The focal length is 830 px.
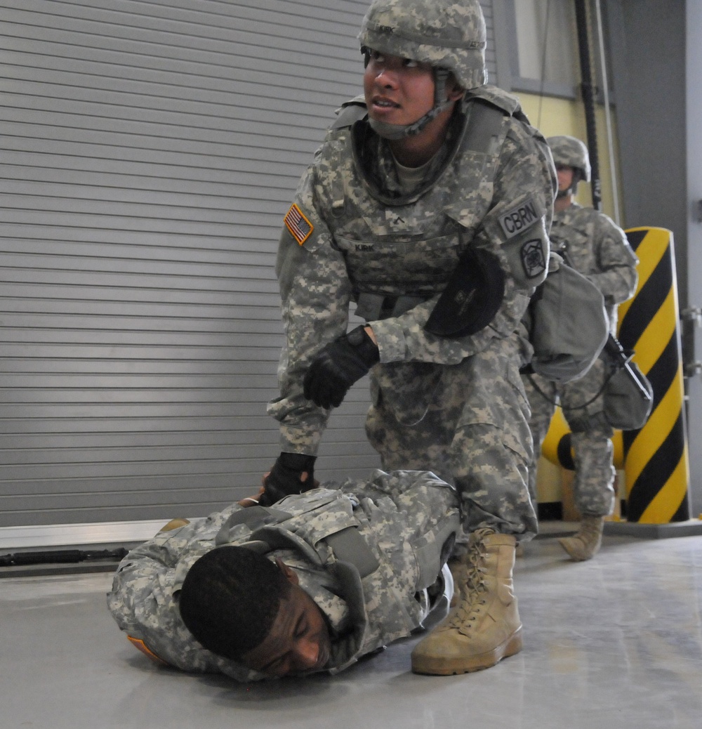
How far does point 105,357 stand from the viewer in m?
3.84

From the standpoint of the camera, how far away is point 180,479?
3932 mm

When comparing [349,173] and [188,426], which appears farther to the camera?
[188,426]

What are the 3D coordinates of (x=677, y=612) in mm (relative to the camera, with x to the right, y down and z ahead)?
(819, 623, 2084)

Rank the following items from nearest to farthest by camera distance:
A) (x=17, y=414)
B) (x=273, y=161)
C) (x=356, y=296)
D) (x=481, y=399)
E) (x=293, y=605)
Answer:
(x=293, y=605) < (x=481, y=399) < (x=356, y=296) < (x=17, y=414) < (x=273, y=161)

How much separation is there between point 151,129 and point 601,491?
266cm

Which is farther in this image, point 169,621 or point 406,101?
point 406,101

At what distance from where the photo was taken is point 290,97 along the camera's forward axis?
14.3ft

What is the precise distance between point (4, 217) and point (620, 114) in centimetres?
365

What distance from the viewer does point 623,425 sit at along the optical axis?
129 inches

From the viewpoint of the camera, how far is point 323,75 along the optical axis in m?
4.48

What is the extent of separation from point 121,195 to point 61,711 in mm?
2943

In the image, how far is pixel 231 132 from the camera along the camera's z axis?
4.21 m

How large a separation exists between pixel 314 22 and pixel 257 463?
2.39 metres

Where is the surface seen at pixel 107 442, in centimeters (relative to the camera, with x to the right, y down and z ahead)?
(-111, 36, 379)

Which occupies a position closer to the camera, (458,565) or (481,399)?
(481,399)

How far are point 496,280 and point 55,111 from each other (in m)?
2.80

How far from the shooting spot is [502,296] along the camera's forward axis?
1.86 meters

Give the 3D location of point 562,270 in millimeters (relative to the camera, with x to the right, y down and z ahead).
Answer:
(589, -261, 2311)

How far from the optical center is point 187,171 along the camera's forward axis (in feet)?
13.5

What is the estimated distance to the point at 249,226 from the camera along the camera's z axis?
4223 mm

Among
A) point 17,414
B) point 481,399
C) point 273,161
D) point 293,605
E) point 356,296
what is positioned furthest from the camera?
point 273,161

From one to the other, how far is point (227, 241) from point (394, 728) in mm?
3191
